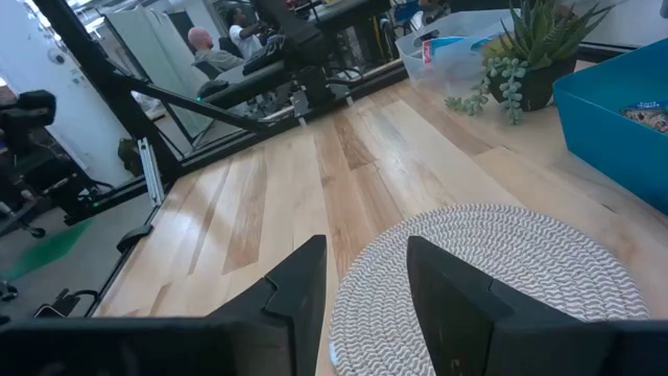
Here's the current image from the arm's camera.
Align with the round woven disc: left or right? right
How deep is the round woven disc relative to the fingertips, in the gripper's pointing direction, in cm? ~12.8 cm
